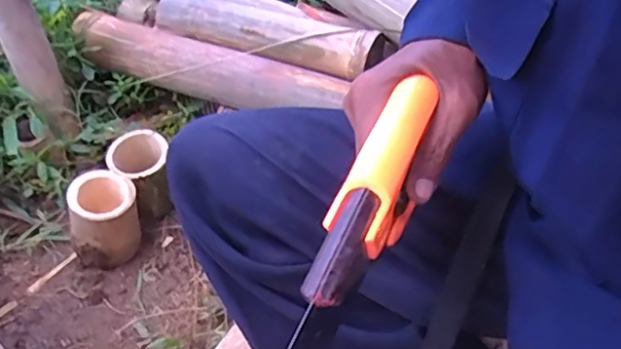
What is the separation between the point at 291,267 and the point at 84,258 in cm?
35.0

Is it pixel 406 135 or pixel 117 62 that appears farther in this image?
pixel 117 62

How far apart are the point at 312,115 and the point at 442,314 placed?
0.670 feet

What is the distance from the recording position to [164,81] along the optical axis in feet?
2.781

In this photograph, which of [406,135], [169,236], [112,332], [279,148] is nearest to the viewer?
[406,135]

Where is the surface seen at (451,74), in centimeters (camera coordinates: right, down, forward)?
(8.4, -5.9, 34.4)

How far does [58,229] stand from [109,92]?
0.694ft

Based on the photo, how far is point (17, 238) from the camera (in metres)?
0.776

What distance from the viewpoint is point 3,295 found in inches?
28.38

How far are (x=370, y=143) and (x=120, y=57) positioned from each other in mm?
604

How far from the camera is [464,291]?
44.7 centimetres

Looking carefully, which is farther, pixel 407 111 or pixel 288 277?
pixel 288 277

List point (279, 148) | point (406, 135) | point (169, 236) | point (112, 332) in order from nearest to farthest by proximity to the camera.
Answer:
1. point (406, 135)
2. point (279, 148)
3. point (112, 332)
4. point (169, 236)

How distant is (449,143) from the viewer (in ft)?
1.125

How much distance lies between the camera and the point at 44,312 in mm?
708

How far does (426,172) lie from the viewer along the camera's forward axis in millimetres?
348

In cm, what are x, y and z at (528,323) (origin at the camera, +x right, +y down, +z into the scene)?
(14.6, 10.0, 39.2)

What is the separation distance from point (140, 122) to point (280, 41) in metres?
0.256

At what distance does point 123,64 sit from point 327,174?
0.462 m

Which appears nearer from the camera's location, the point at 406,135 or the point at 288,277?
the point at 406,135

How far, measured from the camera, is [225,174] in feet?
1.737

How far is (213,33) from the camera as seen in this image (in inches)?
32.72

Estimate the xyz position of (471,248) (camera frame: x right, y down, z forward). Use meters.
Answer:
(0.121, 0.055, 0.438)
